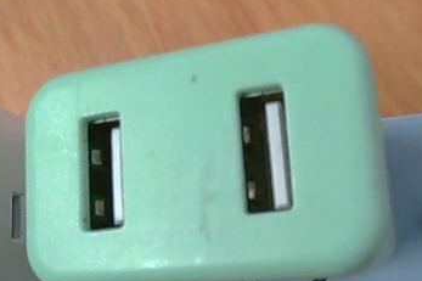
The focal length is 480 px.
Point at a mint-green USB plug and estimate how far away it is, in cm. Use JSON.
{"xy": [207, 152], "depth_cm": 5.0}
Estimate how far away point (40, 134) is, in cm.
5.6
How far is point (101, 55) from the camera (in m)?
0.138
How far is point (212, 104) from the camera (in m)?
0.051
